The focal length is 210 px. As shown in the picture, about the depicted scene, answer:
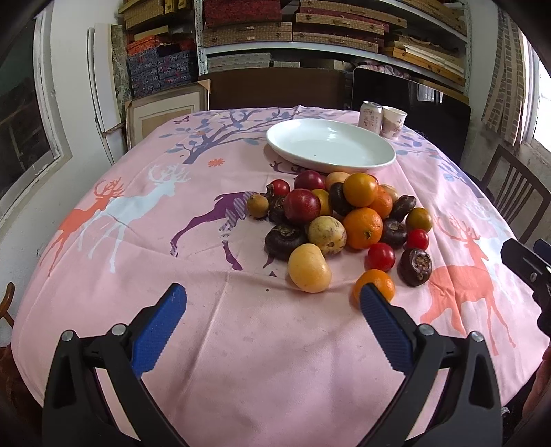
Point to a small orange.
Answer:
(378,282)

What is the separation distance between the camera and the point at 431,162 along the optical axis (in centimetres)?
37.7

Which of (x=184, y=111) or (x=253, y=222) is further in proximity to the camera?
(x=184, y=111)

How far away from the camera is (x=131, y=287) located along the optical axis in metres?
0.18

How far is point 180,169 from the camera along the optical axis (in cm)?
35.9

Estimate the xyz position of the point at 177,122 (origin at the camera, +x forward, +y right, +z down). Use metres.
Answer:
(0.612, -0.324, -0.358)

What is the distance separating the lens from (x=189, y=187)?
0.32 m

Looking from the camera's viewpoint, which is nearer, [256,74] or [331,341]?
[331,341]

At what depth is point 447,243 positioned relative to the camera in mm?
219

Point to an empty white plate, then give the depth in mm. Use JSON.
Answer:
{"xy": [330, 146], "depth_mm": 411}

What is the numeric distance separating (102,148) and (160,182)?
4.115ft

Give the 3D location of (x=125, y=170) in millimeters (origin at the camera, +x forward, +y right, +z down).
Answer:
(371, -322, -124)

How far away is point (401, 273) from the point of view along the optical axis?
0.19 m

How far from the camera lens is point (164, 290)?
18.6 centimetres

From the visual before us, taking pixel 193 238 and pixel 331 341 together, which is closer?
pixel 331 341

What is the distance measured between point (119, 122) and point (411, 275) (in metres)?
1.75

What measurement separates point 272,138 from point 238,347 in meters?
0.36

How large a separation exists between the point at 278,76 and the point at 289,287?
4.172ft

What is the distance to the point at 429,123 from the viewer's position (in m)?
0.99
